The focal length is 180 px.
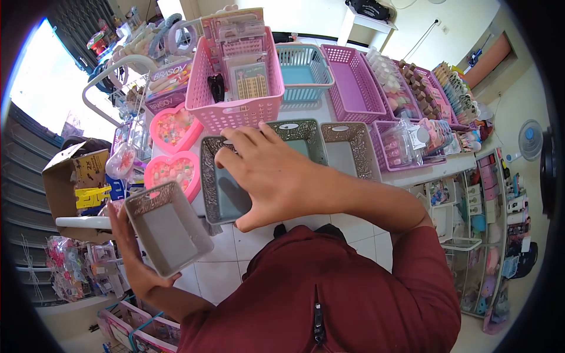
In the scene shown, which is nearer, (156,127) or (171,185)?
(171,185)

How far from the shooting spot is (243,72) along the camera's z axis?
36.3cm

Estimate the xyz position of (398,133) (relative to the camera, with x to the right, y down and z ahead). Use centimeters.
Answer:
(26.7, -8.7, 33.4)

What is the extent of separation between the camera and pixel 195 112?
292 millimetres

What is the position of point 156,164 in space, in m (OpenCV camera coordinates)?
(-0.284, -0.019, 0.352)

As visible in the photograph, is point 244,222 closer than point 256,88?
Yes

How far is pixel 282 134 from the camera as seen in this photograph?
37.1 cm

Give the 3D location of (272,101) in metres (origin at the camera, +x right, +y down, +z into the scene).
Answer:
(-0.010, -0.126, 0.304)

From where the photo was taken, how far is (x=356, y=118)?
39.1cm

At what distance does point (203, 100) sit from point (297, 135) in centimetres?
22.7

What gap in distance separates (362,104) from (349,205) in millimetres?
369

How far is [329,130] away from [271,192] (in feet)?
0.742

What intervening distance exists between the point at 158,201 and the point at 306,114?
37.8 centimetres

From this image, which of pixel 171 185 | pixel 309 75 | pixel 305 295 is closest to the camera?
pixel 305 295

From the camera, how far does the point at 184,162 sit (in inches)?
14.29

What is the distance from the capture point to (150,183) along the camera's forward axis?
342 millimetres

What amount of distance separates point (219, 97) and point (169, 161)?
200 millimetres

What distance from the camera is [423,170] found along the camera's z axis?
39.6 centimetres

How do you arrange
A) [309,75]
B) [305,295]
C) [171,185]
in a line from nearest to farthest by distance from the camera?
1. [305,295]
2. [171,185]
3. [309,75]

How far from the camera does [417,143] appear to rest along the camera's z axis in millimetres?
288

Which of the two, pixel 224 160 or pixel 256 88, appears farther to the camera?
pixel 256 88

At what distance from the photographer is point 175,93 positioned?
13.97 inches

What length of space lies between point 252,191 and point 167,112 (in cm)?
35.4
